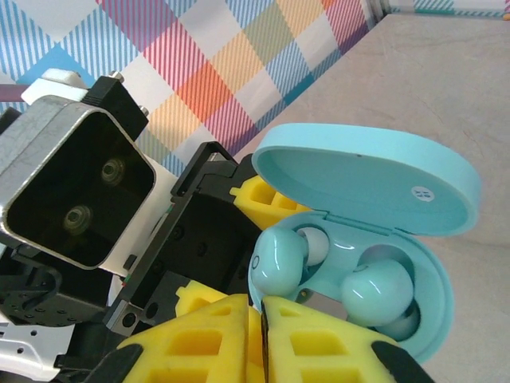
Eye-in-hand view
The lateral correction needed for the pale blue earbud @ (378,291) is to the right.
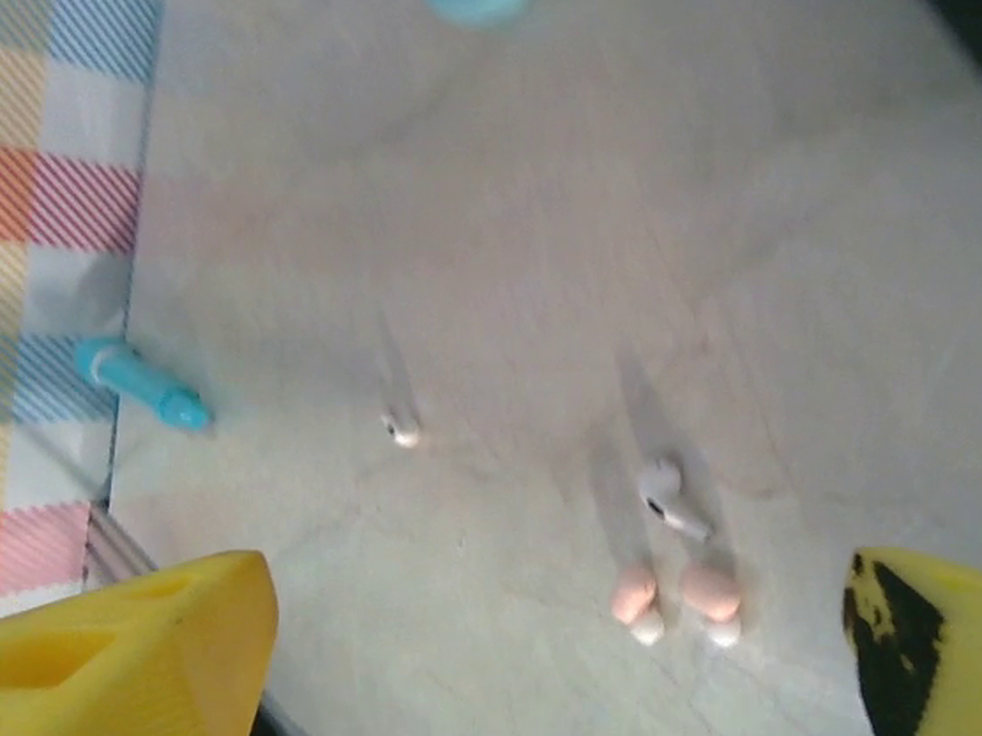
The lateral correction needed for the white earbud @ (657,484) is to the right.
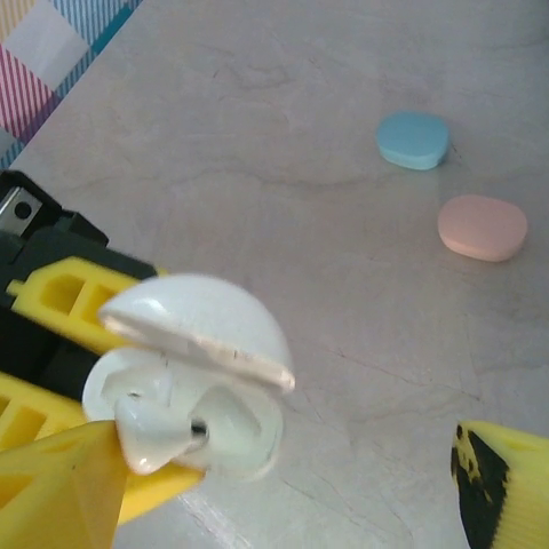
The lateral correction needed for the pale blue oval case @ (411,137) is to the right.
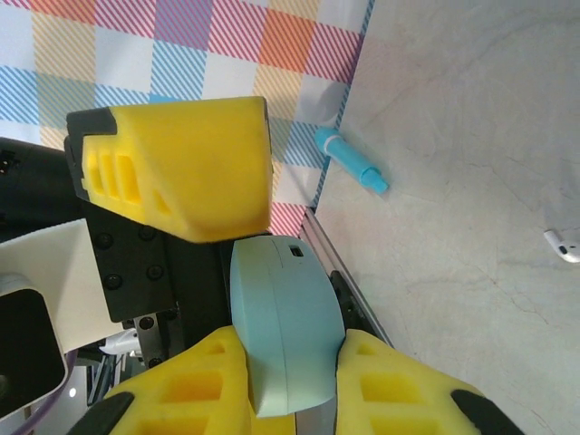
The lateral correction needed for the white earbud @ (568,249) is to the right.
